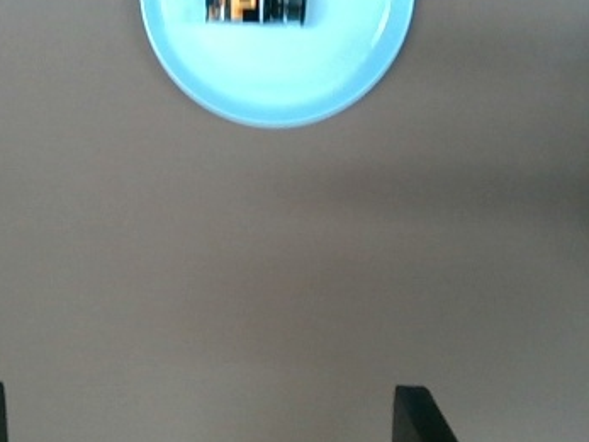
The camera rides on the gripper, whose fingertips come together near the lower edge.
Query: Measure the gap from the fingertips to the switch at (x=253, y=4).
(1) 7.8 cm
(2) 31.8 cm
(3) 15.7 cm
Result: 2
